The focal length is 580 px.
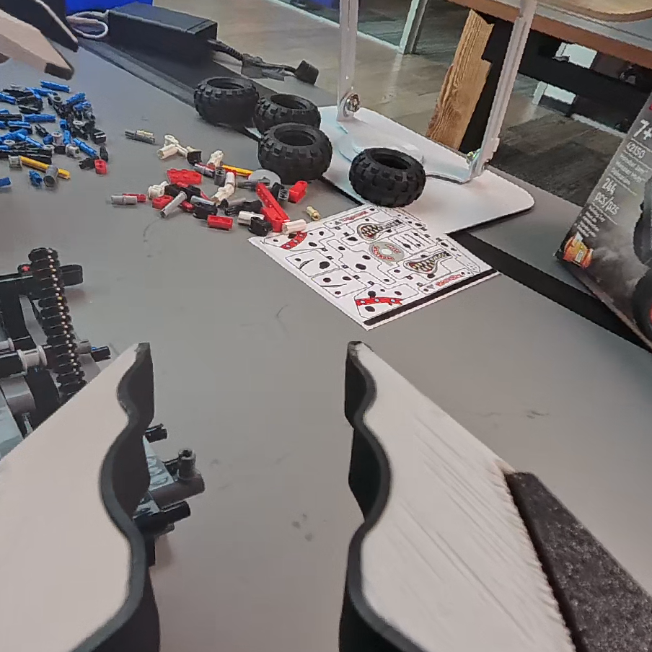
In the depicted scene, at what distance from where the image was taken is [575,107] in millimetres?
3755

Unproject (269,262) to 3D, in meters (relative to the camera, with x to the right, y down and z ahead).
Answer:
(-0.038, -0.036, 0.364)

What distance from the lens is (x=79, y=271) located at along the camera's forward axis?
0.29 meters

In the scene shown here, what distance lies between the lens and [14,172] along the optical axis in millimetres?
381

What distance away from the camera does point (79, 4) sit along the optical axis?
2.359ft

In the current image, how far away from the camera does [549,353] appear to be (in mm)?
353

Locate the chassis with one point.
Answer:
[18, 336]

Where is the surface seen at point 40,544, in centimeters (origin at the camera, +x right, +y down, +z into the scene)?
(-4.0, 3.0, 7.2)

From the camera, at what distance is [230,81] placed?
54.1cm

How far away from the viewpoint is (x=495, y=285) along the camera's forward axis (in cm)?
40.6

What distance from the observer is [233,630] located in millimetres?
174
